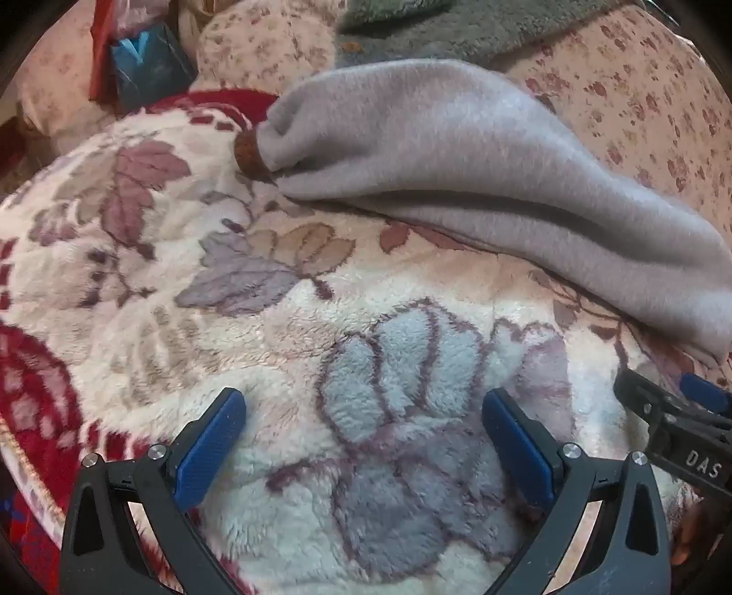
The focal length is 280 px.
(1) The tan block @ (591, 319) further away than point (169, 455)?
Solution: Not in the image
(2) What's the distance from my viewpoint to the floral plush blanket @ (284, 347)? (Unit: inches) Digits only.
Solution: 5.3
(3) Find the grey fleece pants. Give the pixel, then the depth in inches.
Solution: (457, 155), 6.1 inches
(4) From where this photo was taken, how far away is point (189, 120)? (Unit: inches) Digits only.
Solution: 9.2
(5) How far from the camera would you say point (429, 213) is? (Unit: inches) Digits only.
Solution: 8.2
